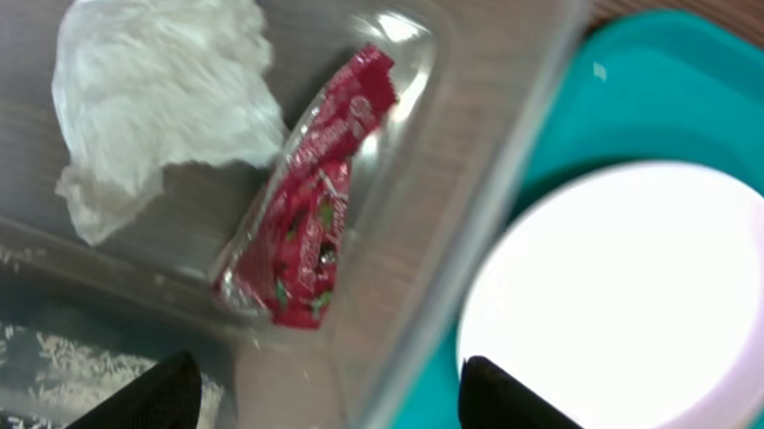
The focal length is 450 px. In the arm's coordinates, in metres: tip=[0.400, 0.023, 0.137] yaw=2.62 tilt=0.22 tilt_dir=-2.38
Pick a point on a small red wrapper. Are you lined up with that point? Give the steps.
Small red wrapper: pixel (274, 272)
Going straight down, the gripper lands at: (314, 225)
Gap right in the image ≈ -0.019 m
Gap up in the image ≈ -0.020 m
Image right, in the arm's axes = (cos(yaw), sin(yaw)) = (cos(2.62), sin(2.62)) = (-0.867, 0.498)
Image up, in the arm's axes = (-sin(yaw), cos(yaw)) = (-0.498, -0.867)
Move = gap right × image right + gap up × image up = -0.019 × (-0.867, 0.498) + (-0.020) × (-0.498, -0.867) = (0.026, 0.008) m
New position = tip + move = (0.400, 0.023) + (0.026, 0.008) = (0.426, 0.031) m
Length of the move = √(0.026² + 0.008²) = 0.027 m
Lined up (within 0.02 m)? 0.027 ≥ 0.02, so no
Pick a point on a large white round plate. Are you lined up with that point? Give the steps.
Large white round plate: pixel (614, 313)
Going straight down, the gripper lands at: (314, 225)
Gap right in the image ≈ 0.171 m
Gap up in the image ≈ -0.055 m
Image right, in the arm's axes = (cos(yaw), sin(yaw)) = (cos(2.62), sin(2.62)) = (-0.867, 0.498)
Image up, in the arm's axes = (-sin(yaw), cos(yaw)) = (-0.498, -0.867)
Move = gap right × image right + gap up × image up = 0.171 × (-0.867, 0.498) + (-0.055) × (-0.498, -0.867) = (-0.121, 0.133) m
New position = tip + move = (0.400, 0.023) + (-0.121, 0.133) = (0.279, 0.156) m
Length of the move = √((-0.121)² + 0.133²) = 0.180 m
Lined up (within 0.02 m)? 0.180 ≥ 0.02, so no
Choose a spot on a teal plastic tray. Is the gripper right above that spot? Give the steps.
Teal plastic tray: pixel (663, 100)
Going straight down, the gripper lands at: (314, 225)
Gap right in the image ≈ 0.177 m
Gap up in the image ≈ 0.063 m
Image right, in the arm's axes = (cos(yaw), sin(yaw)) = (cos(2.62), sin(2.62)) = (-0.867, 0.498)
Image up, in the arm's axes = (-sin(yaw), cos(yaw)) = (-0.498, -0.867)
Move = gap right × image right + gap up × image up = 0.177 × (-0.867, 0.498) + 0.063 × (-0.498, -0.867) = (-0.185, 0.034) m
New position = tip + move = (0.400, 0.023) + (-0.185, 0.034) = (0.215, 0.057) m
Length of the move = √((-0.185)² + 0.034²) = 0.188 m
Lined up (within 0.02 m)? 0.188 ≥ 0.02, so no
